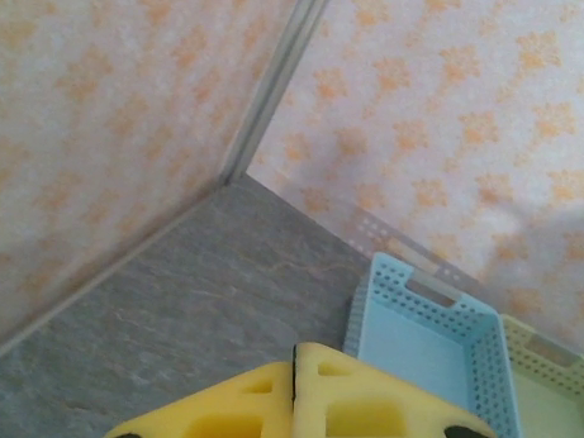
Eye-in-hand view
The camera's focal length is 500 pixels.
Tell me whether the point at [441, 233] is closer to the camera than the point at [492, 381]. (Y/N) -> N.
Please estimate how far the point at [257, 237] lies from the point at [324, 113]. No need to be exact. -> Close to 22 centimeters.
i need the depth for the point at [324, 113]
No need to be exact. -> The depth is 77 centimeters.
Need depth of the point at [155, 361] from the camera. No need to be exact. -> Its depth is about 55 centimeters.
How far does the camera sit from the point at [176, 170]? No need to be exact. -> That's 67 centimeters.
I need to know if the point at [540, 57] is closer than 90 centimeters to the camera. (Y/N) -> Y.
